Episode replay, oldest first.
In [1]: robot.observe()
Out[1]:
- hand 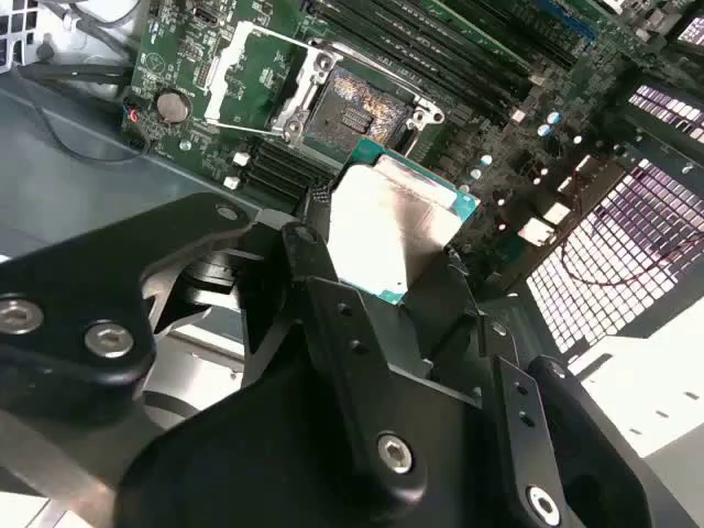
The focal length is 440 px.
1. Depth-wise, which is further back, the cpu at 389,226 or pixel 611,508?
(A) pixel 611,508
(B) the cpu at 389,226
B
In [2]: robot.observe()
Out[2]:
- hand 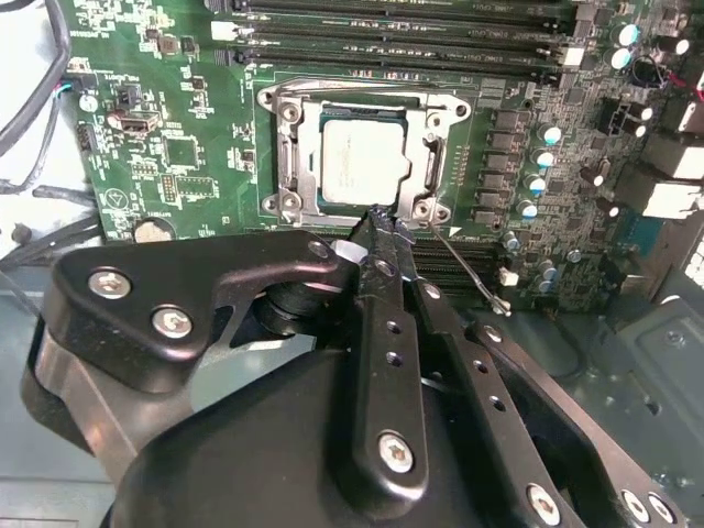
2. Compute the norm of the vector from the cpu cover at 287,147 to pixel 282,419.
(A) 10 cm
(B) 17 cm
B
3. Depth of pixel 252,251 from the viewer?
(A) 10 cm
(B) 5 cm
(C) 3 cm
A
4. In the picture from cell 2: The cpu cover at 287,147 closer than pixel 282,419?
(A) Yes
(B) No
B
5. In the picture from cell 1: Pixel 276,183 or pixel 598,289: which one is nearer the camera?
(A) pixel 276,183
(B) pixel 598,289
B
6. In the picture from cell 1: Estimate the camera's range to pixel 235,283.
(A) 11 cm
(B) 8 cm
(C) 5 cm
A
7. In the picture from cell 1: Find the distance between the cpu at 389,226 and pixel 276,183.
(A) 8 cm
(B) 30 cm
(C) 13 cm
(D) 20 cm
D
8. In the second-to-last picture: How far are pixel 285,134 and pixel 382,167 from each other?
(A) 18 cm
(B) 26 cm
A
